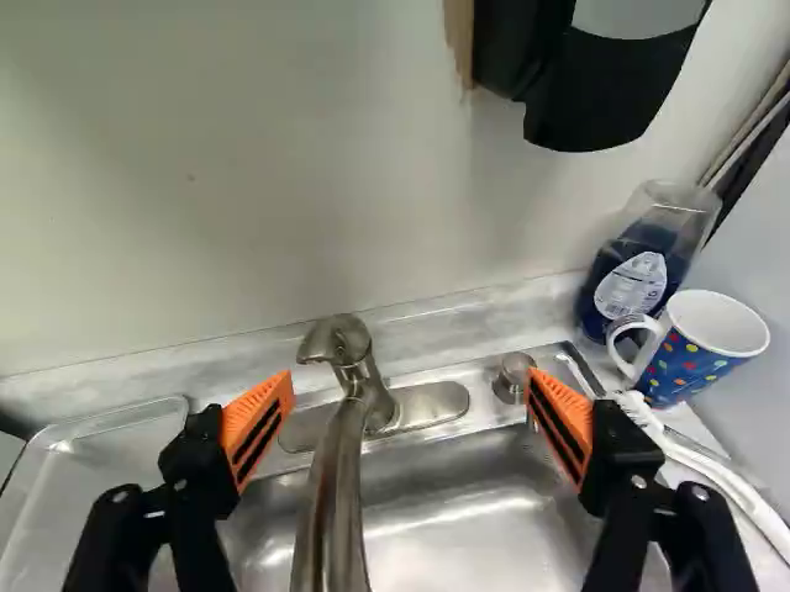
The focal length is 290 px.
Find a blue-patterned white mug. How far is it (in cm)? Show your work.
Location: (706, 333)
Endpoints: (666, 304), (713, 382)
Apparent size = sqrt((713 - 666)**2 + (382 - 304)**2) = 91 px
Actual size ~ 9.5 cm
Distance = focal length * actual size / apparent size = 290 * 9.5 / 91 = 30.3 cm
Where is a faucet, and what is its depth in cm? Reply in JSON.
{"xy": [330, 564], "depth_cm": 14.7}
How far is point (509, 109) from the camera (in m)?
0.257
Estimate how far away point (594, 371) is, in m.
0.423
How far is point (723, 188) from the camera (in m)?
0.310
